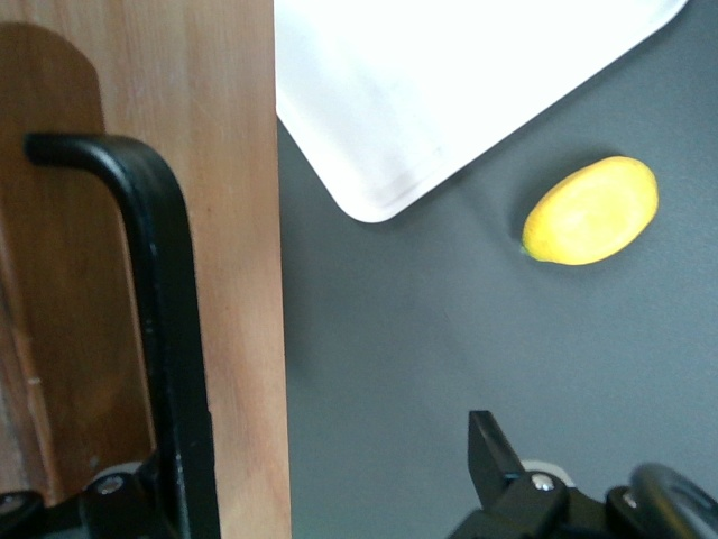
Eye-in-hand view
Q: In three-dimensional space, how far apart are pixel [204, 28] and pixel [361, 275] in centimetres? Roughly is fine. Tell me briefly.
A: distance from pixel [204, 28] to pixel [361, 275] is roughly 26 centimeters
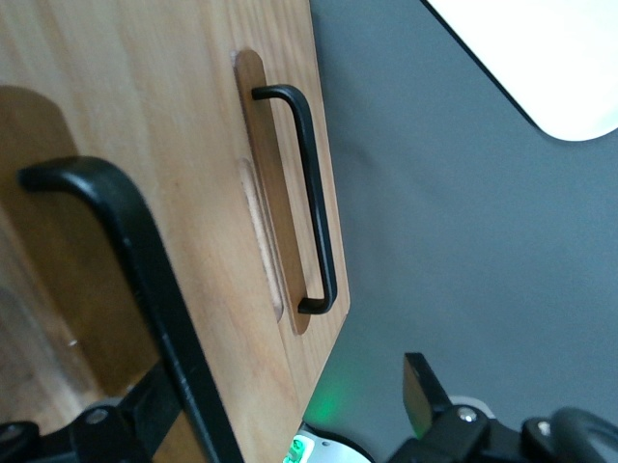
Q: In three-dimensional space, how far apart are pixel [299, 382] and pixel [491, 79] in centimetres? Roughly is fine. Tell me briefly.
A: distance from pixel [299, 382] to pixel [491, 79] is roughly 28 centimeters
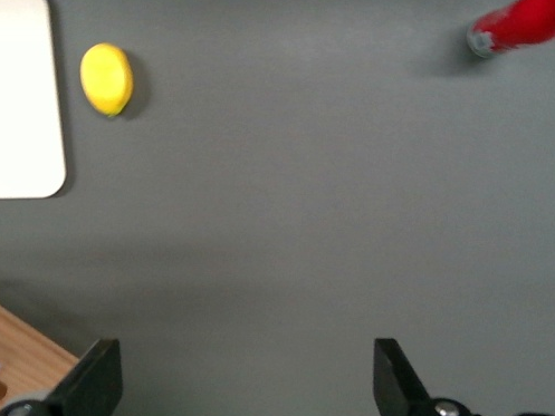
Q: In three-dimensional space, how far apart are pixel [451, 29] and pixel [286, 50] in centimetres? Roughly is fine. Tell me briefly.
A: distance from pixel [451, 29] to pixel [286, 50] is roughly 21 centimeters
